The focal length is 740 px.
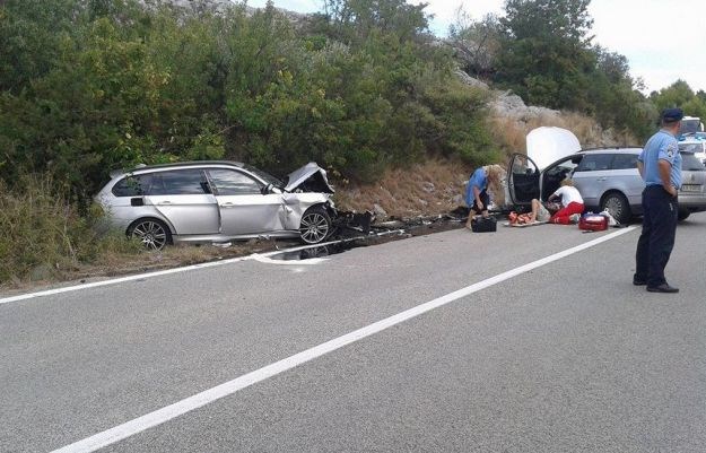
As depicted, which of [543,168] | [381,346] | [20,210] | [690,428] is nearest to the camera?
[690,428]

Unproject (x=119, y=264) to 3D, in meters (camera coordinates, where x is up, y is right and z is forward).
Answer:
(-0.58, -3.52, 11.11)

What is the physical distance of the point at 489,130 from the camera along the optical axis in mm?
25359

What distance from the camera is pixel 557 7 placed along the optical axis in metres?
39.6

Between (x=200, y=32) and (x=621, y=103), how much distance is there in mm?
29008

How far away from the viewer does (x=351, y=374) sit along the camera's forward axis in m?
5.82

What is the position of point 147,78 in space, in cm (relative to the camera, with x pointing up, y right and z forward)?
(288, -401, 1438)

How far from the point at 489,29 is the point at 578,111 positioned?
8.22 metres

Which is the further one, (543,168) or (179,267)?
(543,168)

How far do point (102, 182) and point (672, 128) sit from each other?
9.46 m

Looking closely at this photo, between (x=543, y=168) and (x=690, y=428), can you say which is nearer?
(x=690, y=428)

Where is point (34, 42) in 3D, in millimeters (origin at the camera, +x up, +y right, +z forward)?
(3486, -6031, 13961)

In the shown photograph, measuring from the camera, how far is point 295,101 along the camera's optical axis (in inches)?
626

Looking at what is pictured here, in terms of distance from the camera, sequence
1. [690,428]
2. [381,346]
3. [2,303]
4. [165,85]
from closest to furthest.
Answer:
[690,428] < [381,346] < [2,303] < [165,85]

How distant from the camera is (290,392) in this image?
5434 mm

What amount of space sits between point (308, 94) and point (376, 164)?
3.83 metres

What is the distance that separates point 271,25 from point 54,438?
14.2 metres

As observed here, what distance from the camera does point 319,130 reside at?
16578 mm

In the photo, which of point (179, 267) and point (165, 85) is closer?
point (179, 267)

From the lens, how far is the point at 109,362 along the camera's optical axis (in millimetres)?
6301

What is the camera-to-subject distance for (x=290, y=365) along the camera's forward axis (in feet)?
19.9

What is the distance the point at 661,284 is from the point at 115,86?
10.5m

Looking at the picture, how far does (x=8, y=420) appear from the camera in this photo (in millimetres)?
4996
